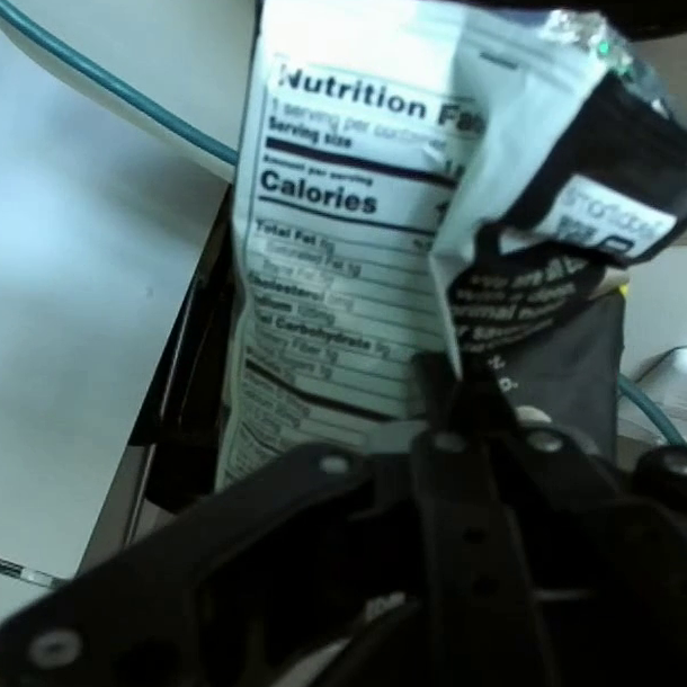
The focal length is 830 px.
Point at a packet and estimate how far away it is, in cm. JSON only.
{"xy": [473, 168], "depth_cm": 13.9}
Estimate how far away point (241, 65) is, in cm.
42.0
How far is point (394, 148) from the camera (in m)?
0.14
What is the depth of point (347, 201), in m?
0.15
